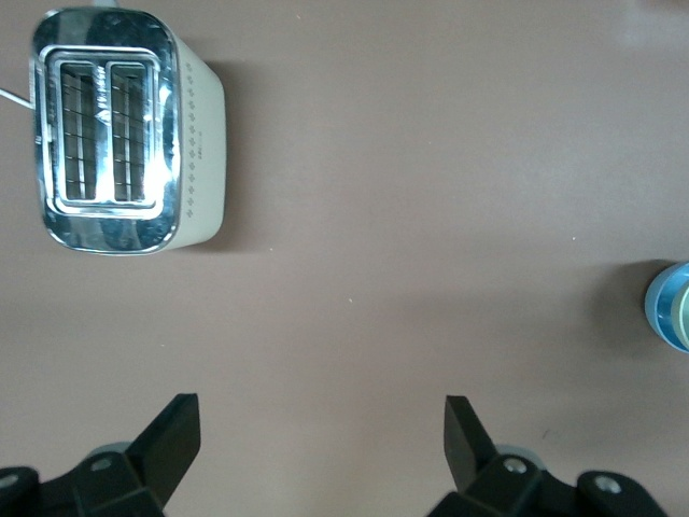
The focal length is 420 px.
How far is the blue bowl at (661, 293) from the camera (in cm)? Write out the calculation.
Physical size ≈ 10.1 cm
Opposite edges: (666, 269), (666, 341)
Size in pixels = 341 - 269 = 72 px
Distance = focal length · physical size / size in pixels = 420 · 10.1 / 72 = 58.9 cm
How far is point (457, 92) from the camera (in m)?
0.590
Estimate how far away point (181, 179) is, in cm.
44.2
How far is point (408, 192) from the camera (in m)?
0.608
